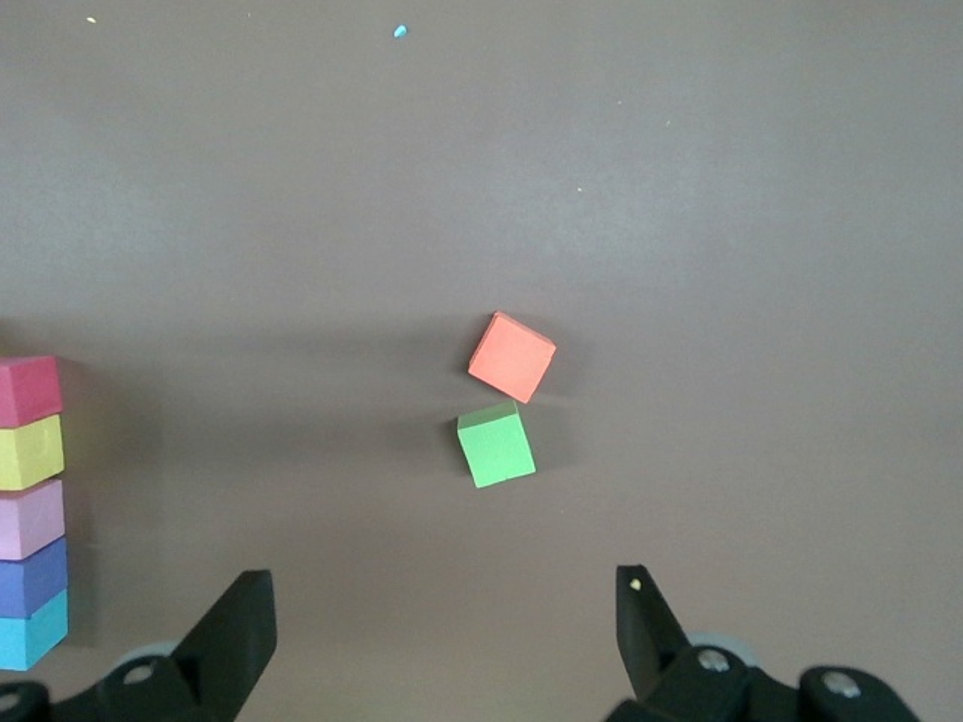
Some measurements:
How far must the end effector move forward until its tips are level with the green cube (m)?

0.372

How far must the end effector move forward until its tips are level with the orange block (m)?

0.368

Check whether the end effector's approach axis comes within 0.02m of the green cube. (yes/no)

No

Sideways adjustment for the orange block (m)? Use signs: + is right.

0.040

